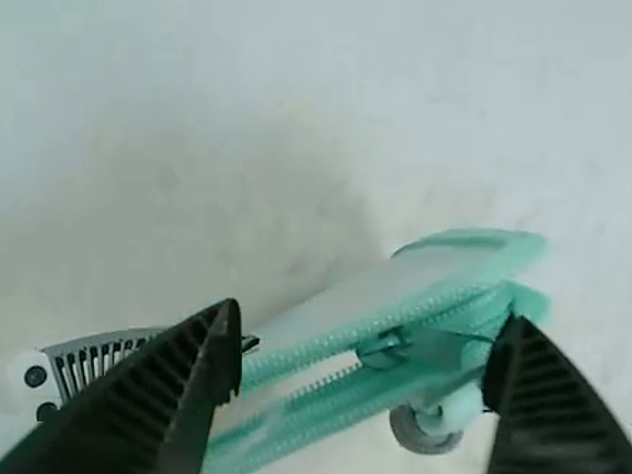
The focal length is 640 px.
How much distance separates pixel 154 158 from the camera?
1.260 feet

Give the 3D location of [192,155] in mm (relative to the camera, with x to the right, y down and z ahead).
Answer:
(-74, -49, 382)

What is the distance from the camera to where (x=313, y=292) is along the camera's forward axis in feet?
1.16

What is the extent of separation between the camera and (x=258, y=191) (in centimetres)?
37.2

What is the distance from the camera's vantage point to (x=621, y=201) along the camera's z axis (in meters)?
0.35

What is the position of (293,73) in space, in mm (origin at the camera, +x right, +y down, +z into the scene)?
(-14, -101, 391)

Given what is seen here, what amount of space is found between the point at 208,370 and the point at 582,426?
0.06m

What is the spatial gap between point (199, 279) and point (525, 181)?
0.618 ft

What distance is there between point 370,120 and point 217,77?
100mm

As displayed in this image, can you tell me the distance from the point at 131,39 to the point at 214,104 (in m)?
0.08

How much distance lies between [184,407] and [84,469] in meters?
0.02

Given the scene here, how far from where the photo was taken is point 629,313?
0.33 m

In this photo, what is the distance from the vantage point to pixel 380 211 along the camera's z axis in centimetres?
36.2

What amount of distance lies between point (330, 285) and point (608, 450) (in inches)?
10.54

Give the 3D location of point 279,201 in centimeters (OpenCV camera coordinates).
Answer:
(-2.1, -2.1, 36.9)

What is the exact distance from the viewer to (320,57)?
0.39m

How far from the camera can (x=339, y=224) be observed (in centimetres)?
36.2

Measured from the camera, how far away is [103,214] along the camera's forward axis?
377 millimetres
